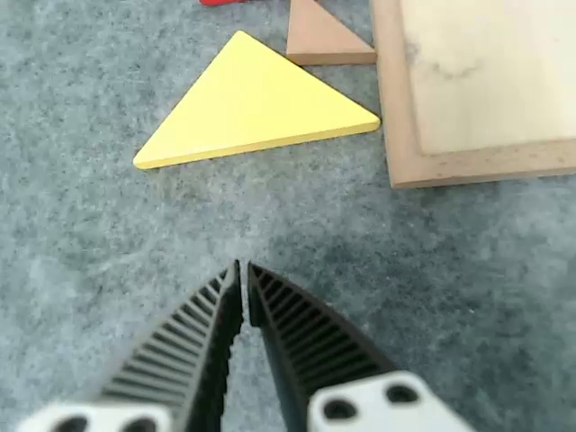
**Compute the depth of the point at (412,123) in camera coordinates. Answer in a sentence.**
The point at (412,123) lies at roughly 6.5 inches from the camera.

**Is the point at (100,253) less than 10 inches away from where the picture was taken? True or false?**
true

**For the point at (136,383) and the point at (486,198), whose distance to the camera is larger? Answer in a sentence.**
In terms of distance to the camera, between the point at (136,383) and the point at (486,198) the larger belongs to the point at (486,198).

**How far is the point at (564,364) to the point at (486,198)? Answer in a sentence.**
In the real scene, the point at (564,364) and the point at (486,198) are separated by 2.6 inches, point to point.

**Going by depth from the camera, is the point at (313,231) the nearer one relative to the point at (1,139)? True or false?**
true

**What distance is there between the point at (136,383) and the point at (412,123)? Answer in a sentence.**
The point at (136,383) and the point at (412,123) are 5.4 inches apart.

**What's the depth of the point at (564,364) in this frame? Answer in a sentence.**
Seen from the camera, the point at (564,364) lies at a depth of 5.7 inches.

